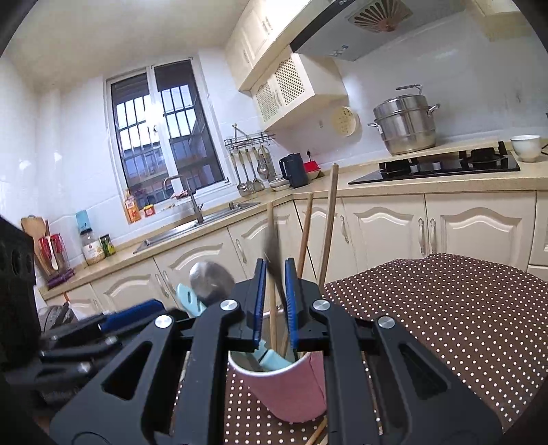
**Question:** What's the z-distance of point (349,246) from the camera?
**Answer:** 0.98 meters.

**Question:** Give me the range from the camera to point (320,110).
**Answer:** 1.49 meters.

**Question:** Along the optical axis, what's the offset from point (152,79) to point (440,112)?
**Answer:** -0.63 meters.

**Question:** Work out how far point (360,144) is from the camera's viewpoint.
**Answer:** 1.35 meters.

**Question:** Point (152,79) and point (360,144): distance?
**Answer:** 1.84 meters.

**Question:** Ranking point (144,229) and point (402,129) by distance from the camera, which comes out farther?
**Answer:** Point (144,229).

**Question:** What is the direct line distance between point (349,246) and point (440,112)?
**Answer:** 0.89 meters.

